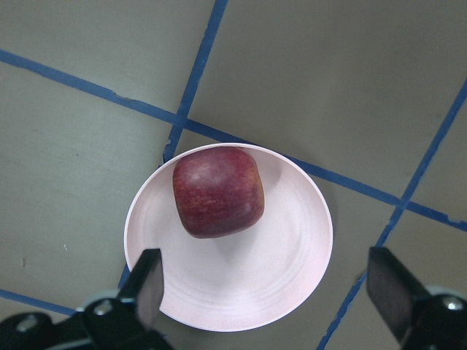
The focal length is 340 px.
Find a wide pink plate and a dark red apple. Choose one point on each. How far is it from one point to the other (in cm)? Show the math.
Wide pink plate: at (238, 281), depth ≈ 36.0 cm
Dark red apple: at (216, 180), depth ≈ 25.4 cm
Gap across the image ≈ 11.0 cm
Depth gap = 36.0 - 25.4 = 10.6 cm
Straight-line distance = √(gap across the image² + depth gap²) = √(11.0² + 10.6²) = 15.3 cm
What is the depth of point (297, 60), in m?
0.30
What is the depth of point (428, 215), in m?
0.36
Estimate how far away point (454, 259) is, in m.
0.38
